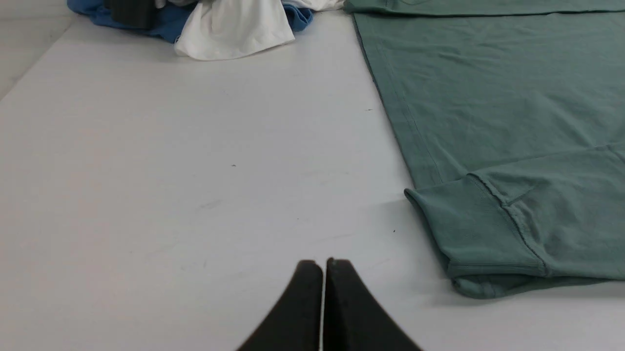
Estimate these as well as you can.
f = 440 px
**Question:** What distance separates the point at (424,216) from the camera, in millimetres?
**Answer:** About 317 millimeters

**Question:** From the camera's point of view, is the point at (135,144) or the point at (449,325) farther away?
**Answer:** The point at (135,144)

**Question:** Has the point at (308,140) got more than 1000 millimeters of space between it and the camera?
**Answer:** No

